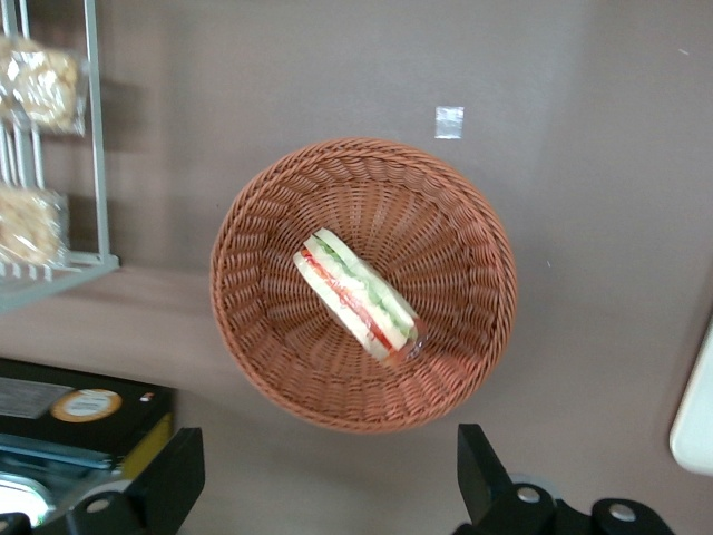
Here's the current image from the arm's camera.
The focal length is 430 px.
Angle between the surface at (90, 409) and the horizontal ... 89 deg
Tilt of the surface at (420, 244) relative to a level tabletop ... 4 deg
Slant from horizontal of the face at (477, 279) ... 62 deg
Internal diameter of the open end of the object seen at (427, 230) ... 0.273 m
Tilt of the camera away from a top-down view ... 14 deg
